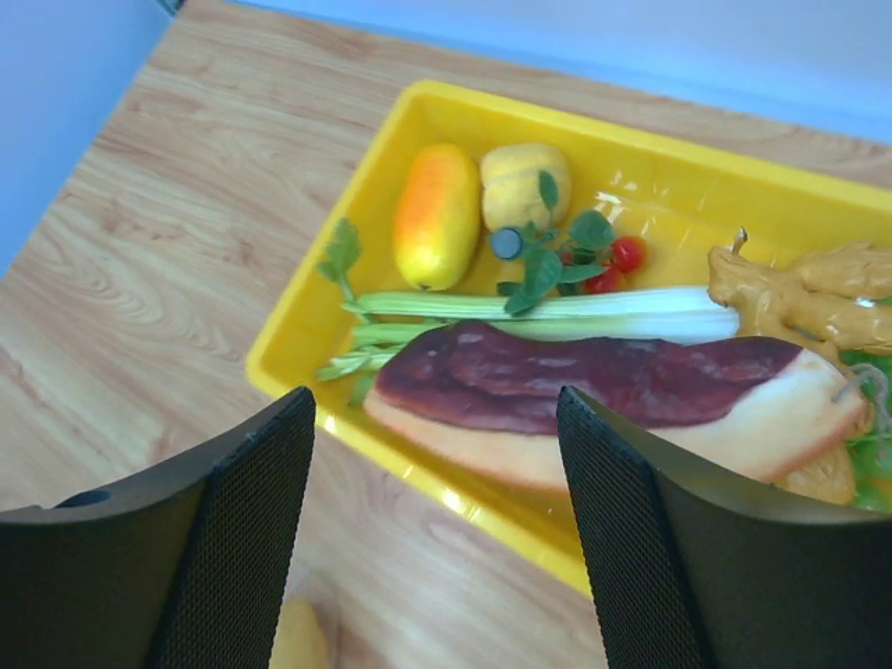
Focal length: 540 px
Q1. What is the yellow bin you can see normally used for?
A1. It is normally used for holding, storing or carrying items.

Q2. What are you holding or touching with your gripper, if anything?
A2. I don't appear to be holding anything between my fingers.

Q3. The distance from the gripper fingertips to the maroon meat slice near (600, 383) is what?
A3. 14.1 cm

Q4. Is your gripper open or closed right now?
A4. My gripper is open, with a wide gap between its two dark fingers.

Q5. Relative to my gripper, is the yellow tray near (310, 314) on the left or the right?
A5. left

